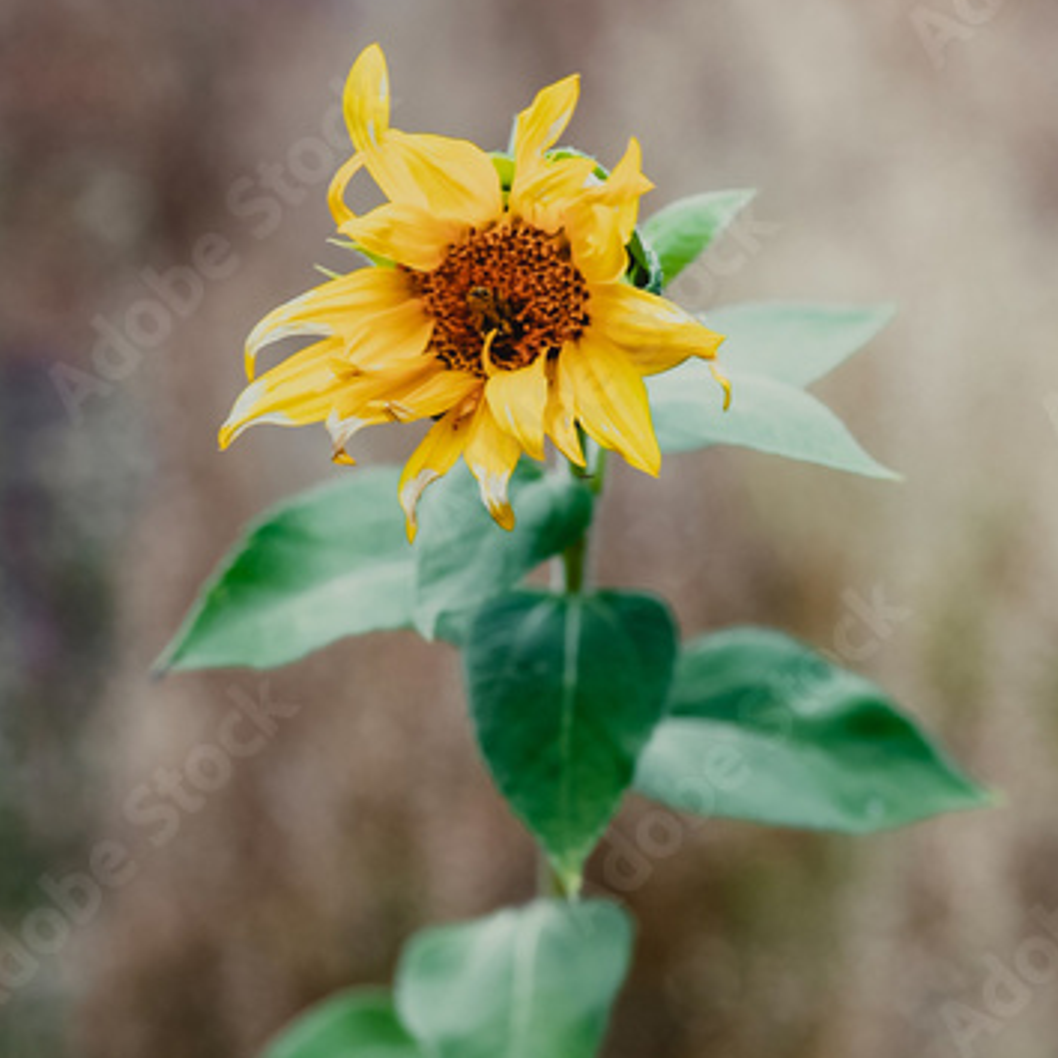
I need to know which is nearer the camera, point (x=623, y=124) or the brown flower center at (x=503, y=297).
the brown flower center at (x=503, y=297)
At what distance from the camera does point (x=676, y=781) appear?
about 47.1 cm
the depth at point (x=721, y=1023)?
about 58.4 cm
From the camera, how far is point (x=43, y=291)?
about 57.6 cm
How far is the brown flower center at (x=503, y=297) to point (x=721, y=1023)?
about 27.3 cm
